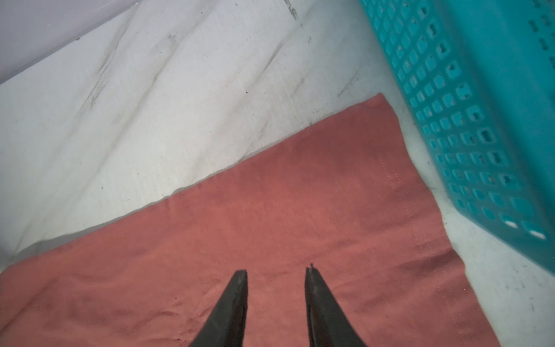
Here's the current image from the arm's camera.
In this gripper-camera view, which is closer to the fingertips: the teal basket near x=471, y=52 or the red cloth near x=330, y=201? the red cloth
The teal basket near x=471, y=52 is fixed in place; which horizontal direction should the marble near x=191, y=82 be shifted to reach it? right
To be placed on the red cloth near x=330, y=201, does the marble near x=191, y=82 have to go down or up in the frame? down
